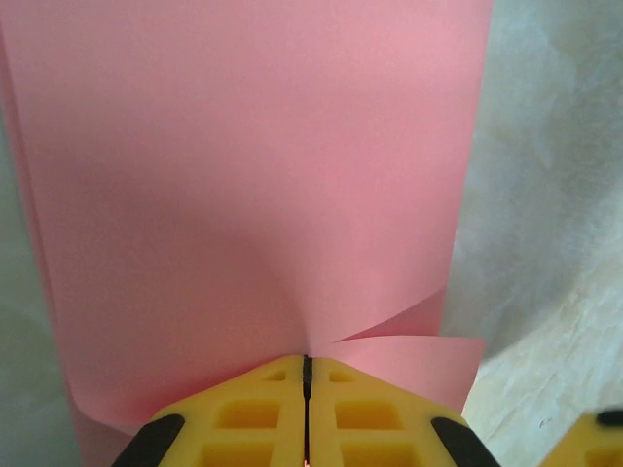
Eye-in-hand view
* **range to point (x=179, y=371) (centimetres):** 7.7
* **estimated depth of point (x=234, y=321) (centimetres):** 8.1
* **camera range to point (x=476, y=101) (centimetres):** 10.7
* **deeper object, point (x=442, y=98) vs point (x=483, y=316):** point (x=483, y=316)
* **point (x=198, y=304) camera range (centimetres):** 7.6
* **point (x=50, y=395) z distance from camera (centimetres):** 6.5
